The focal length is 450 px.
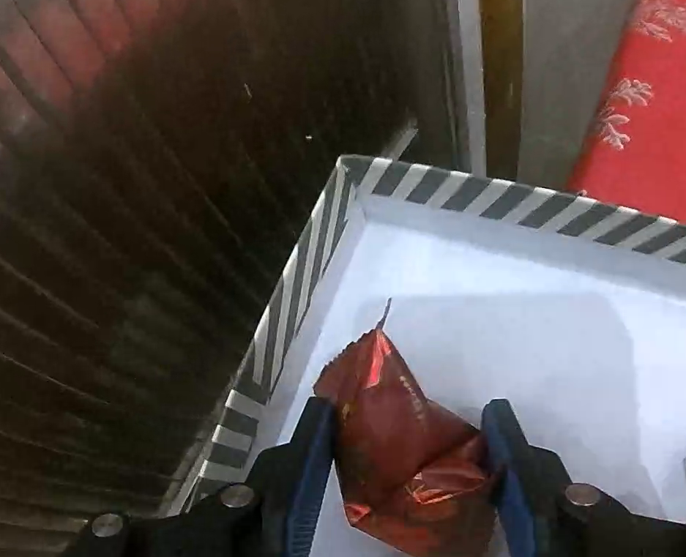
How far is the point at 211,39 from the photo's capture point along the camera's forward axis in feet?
0.777

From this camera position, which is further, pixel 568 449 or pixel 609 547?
pixel 568 449

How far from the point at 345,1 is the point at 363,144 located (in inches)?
5.95

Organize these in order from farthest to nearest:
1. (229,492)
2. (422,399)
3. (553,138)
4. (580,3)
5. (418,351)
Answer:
(553,138)
(580,3)
(418,351)
(422,399)
(229,492)

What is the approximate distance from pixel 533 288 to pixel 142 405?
0.276m

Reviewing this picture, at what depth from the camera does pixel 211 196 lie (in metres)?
0.293

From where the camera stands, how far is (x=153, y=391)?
0.988 ft

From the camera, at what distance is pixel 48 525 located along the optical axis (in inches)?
9.10

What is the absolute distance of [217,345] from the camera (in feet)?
1.146

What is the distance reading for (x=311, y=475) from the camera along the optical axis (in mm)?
88

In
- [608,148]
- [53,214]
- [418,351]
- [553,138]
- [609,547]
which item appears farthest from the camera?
[553,138]

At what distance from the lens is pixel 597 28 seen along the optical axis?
44.0 cm

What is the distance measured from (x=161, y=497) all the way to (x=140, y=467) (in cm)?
5.1

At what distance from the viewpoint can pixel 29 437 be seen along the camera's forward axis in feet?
0.699

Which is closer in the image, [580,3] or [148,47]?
[148,47]

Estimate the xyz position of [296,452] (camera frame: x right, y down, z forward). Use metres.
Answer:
(-0.011, 0.037, 0.091)

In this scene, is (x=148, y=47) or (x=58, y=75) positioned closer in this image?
(x=58, y=75)

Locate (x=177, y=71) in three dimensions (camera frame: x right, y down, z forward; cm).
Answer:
(-9.9, -11.9, 22.8)

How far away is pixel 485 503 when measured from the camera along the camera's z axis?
92mm

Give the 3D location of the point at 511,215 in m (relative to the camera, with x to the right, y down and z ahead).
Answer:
(0.051, -0.020, 0.130)

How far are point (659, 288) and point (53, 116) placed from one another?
266 mm

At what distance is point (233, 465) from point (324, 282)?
65 millimetres

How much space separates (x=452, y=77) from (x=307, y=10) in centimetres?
30.0
